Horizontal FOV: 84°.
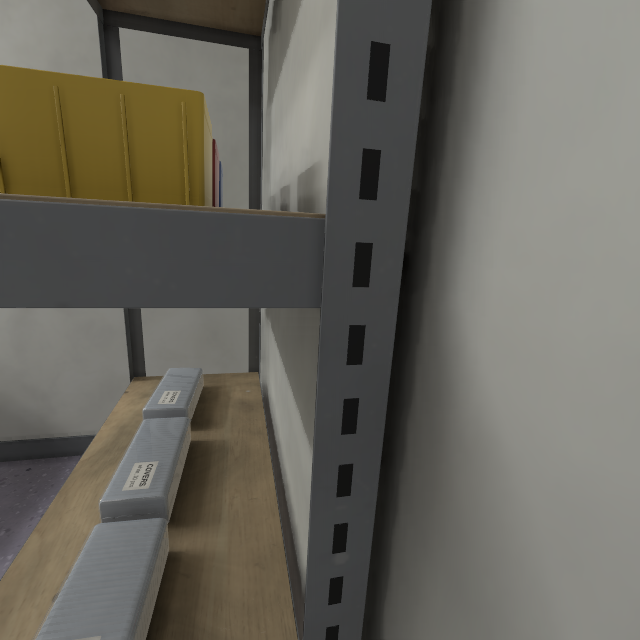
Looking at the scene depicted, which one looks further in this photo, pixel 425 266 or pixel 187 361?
pixel 187 361

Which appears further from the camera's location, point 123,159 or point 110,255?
point 123,159

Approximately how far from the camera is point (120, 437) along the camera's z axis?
2.679 ft

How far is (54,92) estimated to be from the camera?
1.124 feet

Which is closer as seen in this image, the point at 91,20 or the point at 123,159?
the point at 123,159

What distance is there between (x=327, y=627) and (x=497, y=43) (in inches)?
11.92

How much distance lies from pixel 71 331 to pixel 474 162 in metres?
1.79

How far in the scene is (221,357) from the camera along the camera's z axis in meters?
1.70

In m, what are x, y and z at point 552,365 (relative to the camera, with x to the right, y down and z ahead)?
(0.068, 0.013, 0.104)

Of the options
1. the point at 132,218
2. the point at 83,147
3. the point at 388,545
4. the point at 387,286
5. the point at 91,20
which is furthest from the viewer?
the point at 91,20

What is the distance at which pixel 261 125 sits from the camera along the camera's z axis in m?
1.02

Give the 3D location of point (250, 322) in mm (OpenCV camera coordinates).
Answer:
(-230, 8, 1171)

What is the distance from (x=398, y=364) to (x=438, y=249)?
7.2 cm

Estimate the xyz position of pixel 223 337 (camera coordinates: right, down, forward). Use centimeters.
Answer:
(-45.6, 8.3, 167.2)

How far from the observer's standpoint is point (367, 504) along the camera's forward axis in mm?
196

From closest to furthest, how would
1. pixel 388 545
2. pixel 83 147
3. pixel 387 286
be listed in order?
pixel 387 286 → pixel 388 545 → pixel 83 147

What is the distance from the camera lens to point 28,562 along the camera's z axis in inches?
20.25

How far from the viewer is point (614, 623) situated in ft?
0.29

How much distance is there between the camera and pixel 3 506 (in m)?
1.35

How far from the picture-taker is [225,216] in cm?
14.4

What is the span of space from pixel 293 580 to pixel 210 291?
0.64 meters

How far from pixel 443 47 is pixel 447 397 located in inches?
6.11

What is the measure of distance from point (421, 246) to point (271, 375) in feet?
2.71
